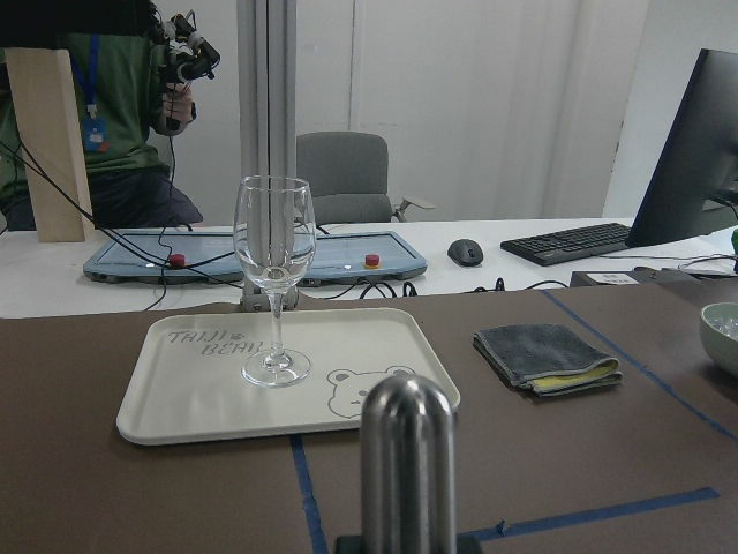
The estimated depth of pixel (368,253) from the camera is 1150 millimeters.
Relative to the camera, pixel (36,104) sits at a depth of 1103 millimeters.
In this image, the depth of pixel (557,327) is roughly 658 millimeters.
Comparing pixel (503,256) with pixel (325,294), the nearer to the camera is pixel (325,294).
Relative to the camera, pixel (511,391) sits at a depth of 550 millimeters.
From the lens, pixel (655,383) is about 581 millimeters away.
